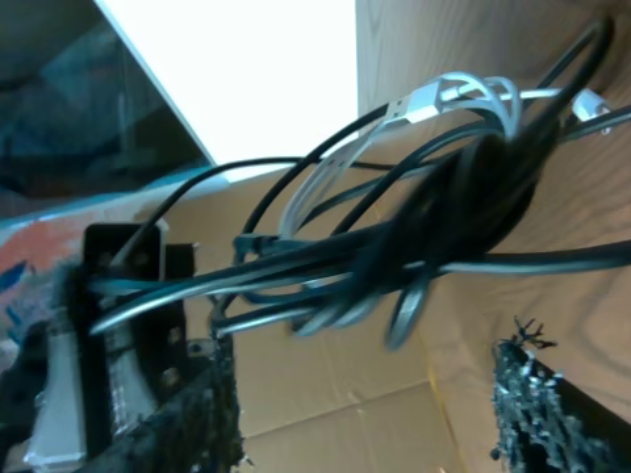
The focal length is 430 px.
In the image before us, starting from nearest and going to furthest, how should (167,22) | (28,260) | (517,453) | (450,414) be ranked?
(517,453) → (167,22) → (450,414) → (28,260)

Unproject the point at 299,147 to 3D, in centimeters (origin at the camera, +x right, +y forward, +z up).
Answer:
(-3.8, 106.6, 22.1)

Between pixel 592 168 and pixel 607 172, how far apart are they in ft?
0.036

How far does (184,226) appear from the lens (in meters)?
1.110

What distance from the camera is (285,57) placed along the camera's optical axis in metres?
0.761

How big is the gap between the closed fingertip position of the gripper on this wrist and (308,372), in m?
0.931

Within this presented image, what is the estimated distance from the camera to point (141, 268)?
0.236 meters

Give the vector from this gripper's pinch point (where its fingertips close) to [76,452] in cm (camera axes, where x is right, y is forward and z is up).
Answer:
(-9.1, 6.1, -4.1)

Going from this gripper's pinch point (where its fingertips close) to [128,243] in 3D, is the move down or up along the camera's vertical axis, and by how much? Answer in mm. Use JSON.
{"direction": "up", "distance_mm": 31}

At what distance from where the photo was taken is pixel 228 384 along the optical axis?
96 millimetres

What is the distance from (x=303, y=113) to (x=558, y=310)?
2.435 ft

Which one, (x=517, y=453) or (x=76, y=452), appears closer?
(x=517, y=453)

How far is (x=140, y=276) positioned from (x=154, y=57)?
591 mm

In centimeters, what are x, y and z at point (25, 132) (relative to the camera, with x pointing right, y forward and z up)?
(-62.6, 97.5, 22.7)

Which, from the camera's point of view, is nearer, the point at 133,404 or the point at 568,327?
the point at 133,404

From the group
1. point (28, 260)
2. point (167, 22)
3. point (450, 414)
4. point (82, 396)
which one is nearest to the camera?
point (82, 396)

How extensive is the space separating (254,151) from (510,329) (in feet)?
2.575

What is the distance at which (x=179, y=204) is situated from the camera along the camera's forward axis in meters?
1.130

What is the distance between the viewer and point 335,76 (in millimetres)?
836

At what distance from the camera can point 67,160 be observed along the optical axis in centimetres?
107.7

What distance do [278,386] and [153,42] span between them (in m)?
0.727

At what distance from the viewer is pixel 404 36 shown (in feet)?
1.496

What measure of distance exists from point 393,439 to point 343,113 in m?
0.730

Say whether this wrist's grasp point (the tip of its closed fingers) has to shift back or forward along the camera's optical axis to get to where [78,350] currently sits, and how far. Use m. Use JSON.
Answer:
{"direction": "forward", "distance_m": 0.059}

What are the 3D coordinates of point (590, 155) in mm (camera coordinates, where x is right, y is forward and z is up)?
(144, 209, 42)

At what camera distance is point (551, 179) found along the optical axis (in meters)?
0.253

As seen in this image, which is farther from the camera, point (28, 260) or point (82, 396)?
point (28, 260)
